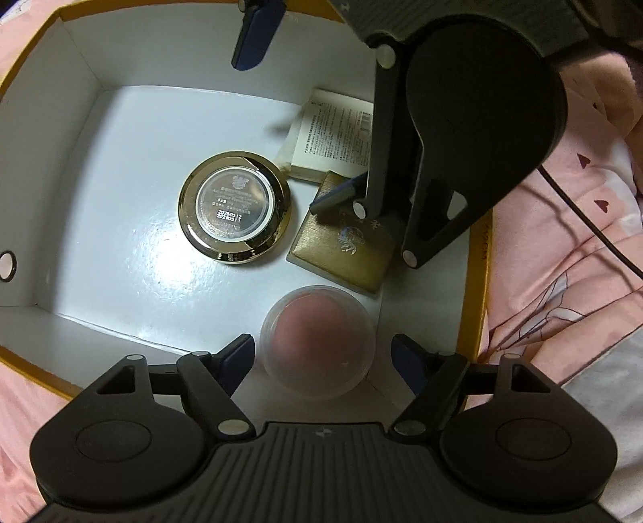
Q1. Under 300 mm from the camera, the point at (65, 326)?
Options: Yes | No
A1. Yes

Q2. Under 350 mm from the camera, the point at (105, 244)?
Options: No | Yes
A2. Yes

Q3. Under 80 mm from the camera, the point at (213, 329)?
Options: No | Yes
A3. No

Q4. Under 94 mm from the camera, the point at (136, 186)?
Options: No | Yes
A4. No

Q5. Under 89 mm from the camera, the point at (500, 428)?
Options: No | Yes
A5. Yes

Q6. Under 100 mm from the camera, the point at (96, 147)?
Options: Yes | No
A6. No

